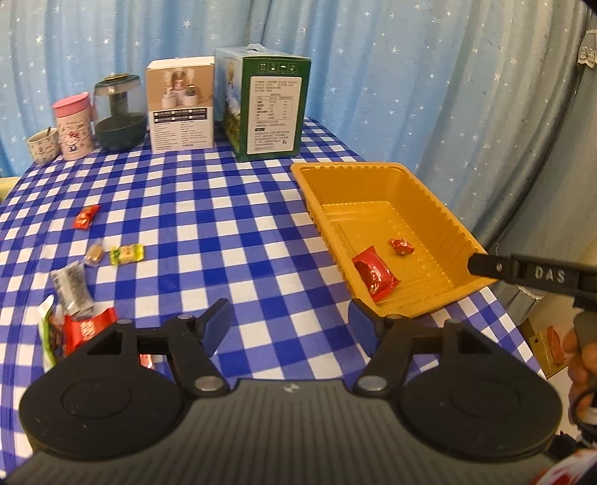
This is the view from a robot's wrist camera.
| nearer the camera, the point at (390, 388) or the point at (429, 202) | The point at (390, 388). |
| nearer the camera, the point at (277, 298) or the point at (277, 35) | The point at (277, 298). |
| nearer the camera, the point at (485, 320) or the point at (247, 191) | The point at (485, 320). |
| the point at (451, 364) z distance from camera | 6.1 centimetres. |
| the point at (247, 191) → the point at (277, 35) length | 50.0 centimetres. |
